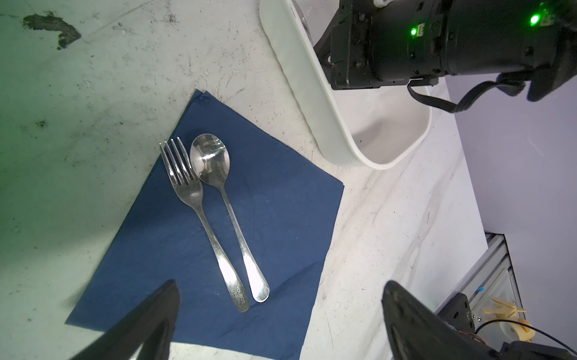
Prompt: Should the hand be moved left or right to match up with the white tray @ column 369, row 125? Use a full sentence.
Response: To center on the white tray @ column 369, row 125, the arm must translate right.

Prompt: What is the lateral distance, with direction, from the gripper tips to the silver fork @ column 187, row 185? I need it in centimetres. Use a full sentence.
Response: Measured left/right from the fingertips, the silver fork @ column 187, row 185 sits 8.6 centimetres left.

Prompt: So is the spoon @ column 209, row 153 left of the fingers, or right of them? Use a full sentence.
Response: Relative to the end effector, the spoon @ column 209, row 153 falls on the left.

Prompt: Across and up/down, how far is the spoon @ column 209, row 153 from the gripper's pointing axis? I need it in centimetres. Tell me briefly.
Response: Move 6.6 centimetres left and 2.3 centimetres up.

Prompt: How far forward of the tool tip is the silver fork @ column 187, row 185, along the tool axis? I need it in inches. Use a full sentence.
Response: The silver fork @ column 187, row 185 lies ahead of the gripper tips, along the gripper axis, by 4.1 inches.

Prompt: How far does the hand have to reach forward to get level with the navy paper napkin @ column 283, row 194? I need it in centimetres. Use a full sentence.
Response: The axial distance from the jaws to the navy paper napkin @ column 283, row 194 is 13.7 centimetres.

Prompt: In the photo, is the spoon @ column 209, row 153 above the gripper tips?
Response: Yes.

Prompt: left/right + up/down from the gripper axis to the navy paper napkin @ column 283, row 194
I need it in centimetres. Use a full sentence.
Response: It's 0.3 centimetres right and 3.2 centimetres down in the gripper's frame.

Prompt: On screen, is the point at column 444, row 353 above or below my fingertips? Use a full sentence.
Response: In the image, the point at column 444, row 353 is below the fingertips.

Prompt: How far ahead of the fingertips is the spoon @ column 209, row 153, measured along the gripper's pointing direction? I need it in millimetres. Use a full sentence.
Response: Depth-wise, along the approach, the spoon @ column 209, row 153 lies in front of the fingers by 115 millimetres.

